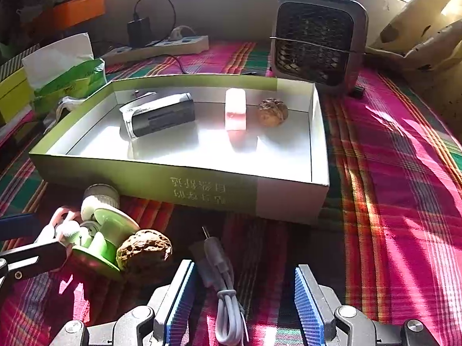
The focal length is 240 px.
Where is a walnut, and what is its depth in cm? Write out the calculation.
Location: (272, 110)
Edges: (257, 112), (288, 112)
Size in the image = 288 − 257 = 31 px
Physical size ≈ 2.7 cm
Distance from the camera = focal length × physical size ÷ size in the image = 240 × 2.7 ÷ 31 = 20.9 cm
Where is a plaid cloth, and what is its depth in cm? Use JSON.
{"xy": [410, 237], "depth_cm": 13.8}
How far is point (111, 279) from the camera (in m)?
0.120
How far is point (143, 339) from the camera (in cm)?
6.7
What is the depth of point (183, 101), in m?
0.198
